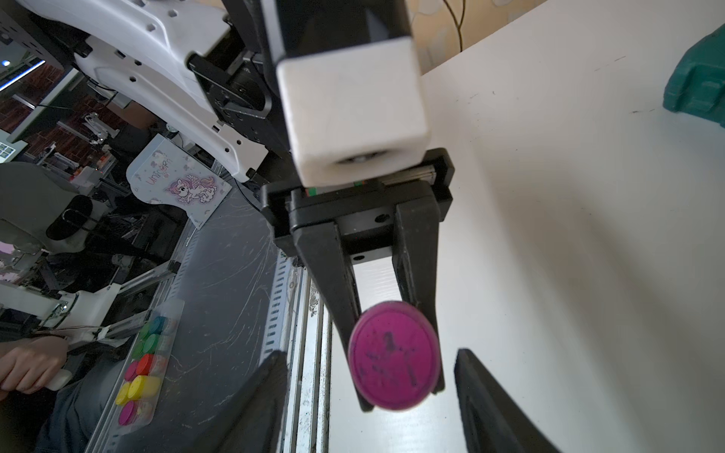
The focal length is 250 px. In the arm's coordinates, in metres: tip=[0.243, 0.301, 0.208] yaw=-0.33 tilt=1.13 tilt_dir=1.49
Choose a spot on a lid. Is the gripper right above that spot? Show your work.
Lid: pixel (393, 356)
Where the gripper would land: (367, 367)
Offset right in the image ≈ 0.012 m
Offset up in the image ≈ 0.003 m
Image right, in the arm's axes = (cos(yaw), sin(yaw)) = (cos(-0.33), sin(-0.33)) = (0.946, -0.324)
Image up, in the arm's axes = (-sin(yaw), cos(yaw)) = (0.324, 0.946)
Move = offset right × image right + offset up × image up = 0.012 × (0.946, -0.324) + 0.003 × (0.324, 0.946) = (0.012, -0.001) m
New position = tip + move = (0.243, 0.301) + (0.012, -0.001) = (0.255, 0.300) m
Length of the move = √(0.012² + (-0.001)²) = 0.012 m
Lined up (within 0.02 m)? 0.012 < 0.02, so yes
